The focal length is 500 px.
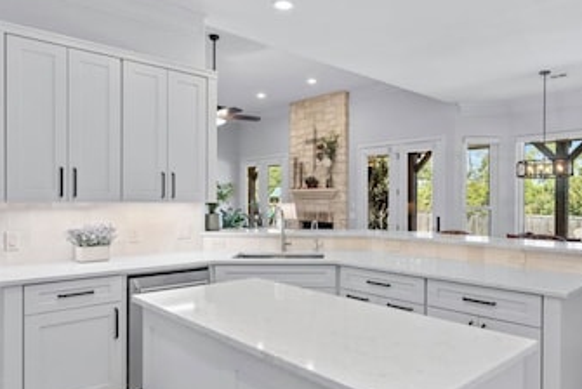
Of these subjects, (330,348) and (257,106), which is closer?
(330,348)

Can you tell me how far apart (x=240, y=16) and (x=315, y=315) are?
2.98 meters

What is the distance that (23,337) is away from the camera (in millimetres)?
2839

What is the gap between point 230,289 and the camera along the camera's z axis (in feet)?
7.97

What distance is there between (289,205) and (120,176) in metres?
1.32

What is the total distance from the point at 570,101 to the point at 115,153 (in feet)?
19.5

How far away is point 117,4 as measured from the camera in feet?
12.3

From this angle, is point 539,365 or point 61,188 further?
point 61,188

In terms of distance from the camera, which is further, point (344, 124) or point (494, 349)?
point (344, 124)

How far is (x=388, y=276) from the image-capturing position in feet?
10.7

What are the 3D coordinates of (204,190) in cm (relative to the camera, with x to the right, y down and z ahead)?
(-67, -3, 401)

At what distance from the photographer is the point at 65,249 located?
3.64 meters

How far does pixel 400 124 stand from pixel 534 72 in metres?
2.49

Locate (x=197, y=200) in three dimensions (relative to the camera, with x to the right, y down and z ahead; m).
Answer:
(-0.71, 0.05, 3.98)

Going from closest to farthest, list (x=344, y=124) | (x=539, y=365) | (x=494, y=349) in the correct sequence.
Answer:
(x=494, y=349)
(x=539, y=365)
(x=344, y=124)

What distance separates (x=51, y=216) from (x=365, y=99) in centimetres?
569

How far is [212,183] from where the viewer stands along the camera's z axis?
410cm

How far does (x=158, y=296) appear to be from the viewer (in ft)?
7.43

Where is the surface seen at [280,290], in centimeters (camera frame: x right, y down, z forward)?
(-4, 46, 240)

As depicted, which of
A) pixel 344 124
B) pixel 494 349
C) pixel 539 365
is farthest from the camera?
pixel 344 124

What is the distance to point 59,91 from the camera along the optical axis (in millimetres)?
3265

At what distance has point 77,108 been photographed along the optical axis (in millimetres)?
3345

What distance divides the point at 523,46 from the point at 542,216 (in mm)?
3209
